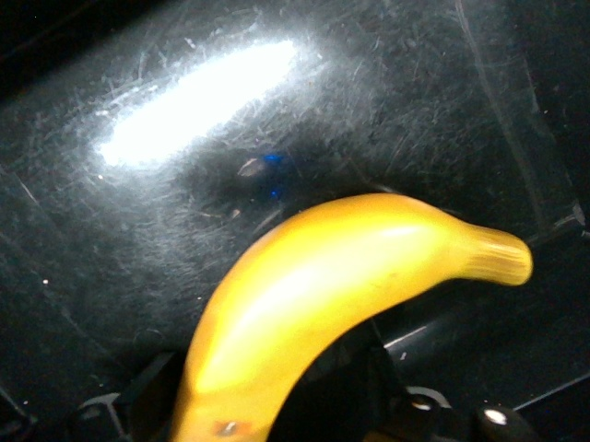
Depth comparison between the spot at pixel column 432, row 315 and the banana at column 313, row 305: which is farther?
the spot at pixel column 432, row 315
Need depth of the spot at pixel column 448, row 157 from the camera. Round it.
0.13 metres
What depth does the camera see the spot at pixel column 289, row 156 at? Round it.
0.13 metres
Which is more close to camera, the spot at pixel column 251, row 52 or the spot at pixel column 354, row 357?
the spot at pixel column 251, row 52
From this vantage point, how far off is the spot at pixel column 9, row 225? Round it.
0.13 metres
